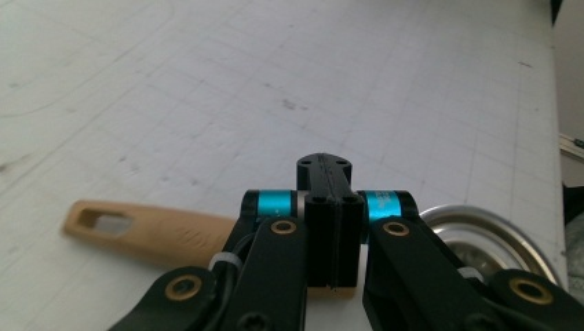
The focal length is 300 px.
From the viewpoint of this photo, point (331, 179) is 3.2 in away.
Relative to the camera, point (468, 133) sits at a depth of 7.4 in.
From where the picture was taken, point (25, 286) is about 4.5 in away.
The estimated depth of point (277, 144) from the camera is 6.5 in.
From the lens, point (553, 88) is about 8.7 in away.
